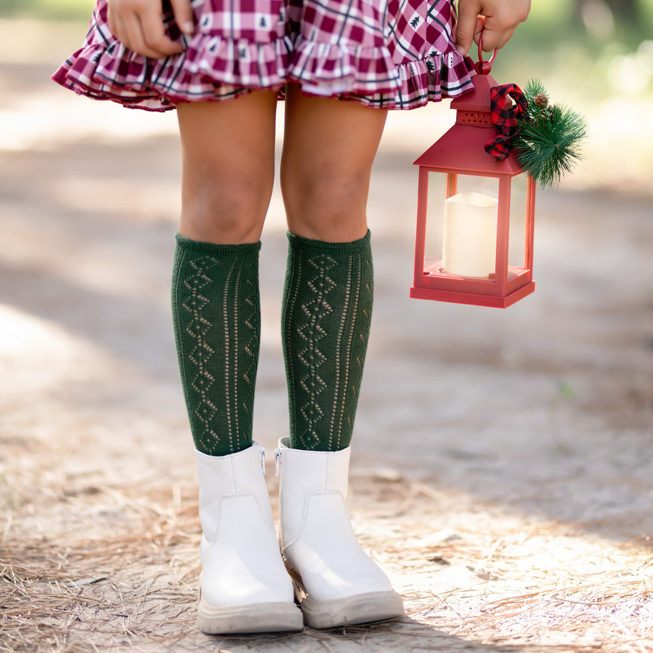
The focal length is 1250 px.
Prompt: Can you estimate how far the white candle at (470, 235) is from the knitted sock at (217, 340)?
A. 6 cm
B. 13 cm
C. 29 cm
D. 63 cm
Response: C.

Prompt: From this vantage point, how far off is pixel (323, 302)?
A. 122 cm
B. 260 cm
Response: A.

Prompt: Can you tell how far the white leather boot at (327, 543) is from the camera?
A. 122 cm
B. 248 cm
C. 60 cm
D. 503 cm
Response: A.

